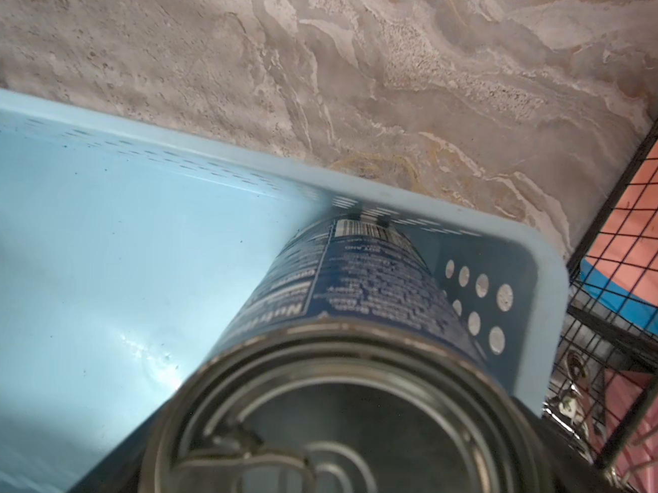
What is the remaining forward travel for the fingers to reach the light-blue basket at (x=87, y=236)?
9.7 cm
Horizontal alignment with the light-blue basket requires moving which way, left or right?
left
